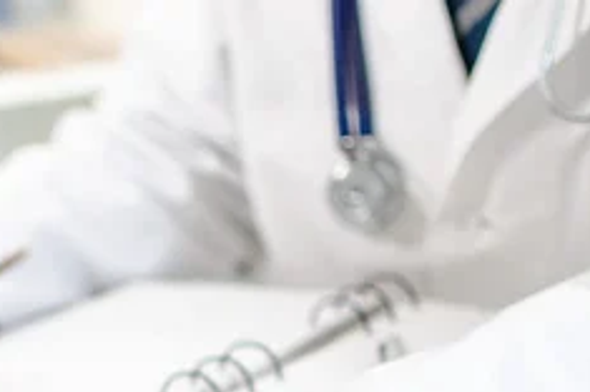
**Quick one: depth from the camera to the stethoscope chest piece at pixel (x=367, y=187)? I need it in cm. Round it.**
Depth: 136 centimetres.

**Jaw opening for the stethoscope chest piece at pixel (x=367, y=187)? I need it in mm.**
Maybe 42 millimetres.

